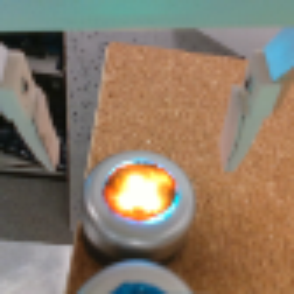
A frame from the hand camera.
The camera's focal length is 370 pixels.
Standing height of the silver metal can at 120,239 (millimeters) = 42
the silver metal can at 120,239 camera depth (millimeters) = 194
